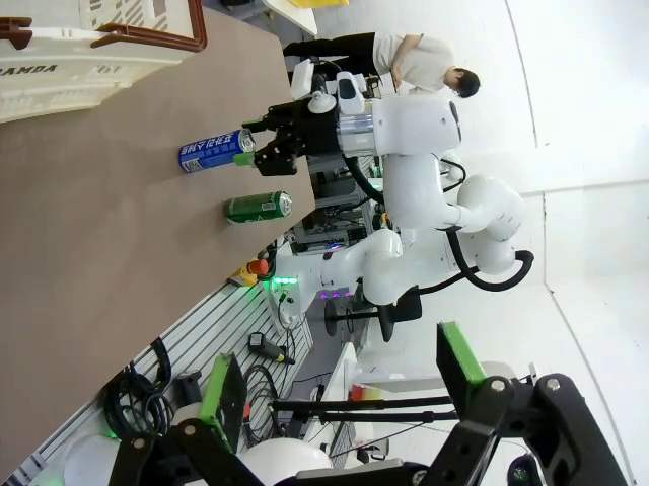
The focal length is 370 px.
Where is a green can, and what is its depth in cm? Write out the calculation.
Position in the image: (271, 205)
Endpoints: (256, 194), (260, 219)
Apparent size = √((260 - 256)² + (219 - 194)²) = 25 px
Physical size ≈ 4.9 cm
Distance = focal length · physical size / apparent size = 370 · 4.9 / 25 = 72.5 cm
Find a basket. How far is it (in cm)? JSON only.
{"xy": [66, 66], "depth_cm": 24.1}
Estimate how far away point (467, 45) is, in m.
3.702
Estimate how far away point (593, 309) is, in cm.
353.4
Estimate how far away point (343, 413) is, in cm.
102.8
